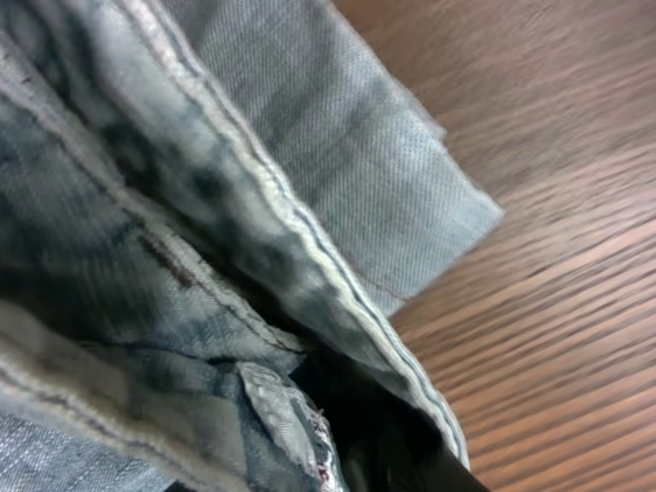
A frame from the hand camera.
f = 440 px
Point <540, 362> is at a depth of 14 cm.
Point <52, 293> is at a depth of 11 cm.
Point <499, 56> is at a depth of 11 cm.
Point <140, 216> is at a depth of 11 cm.
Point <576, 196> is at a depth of 12 cm.
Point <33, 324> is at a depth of 10 cm.
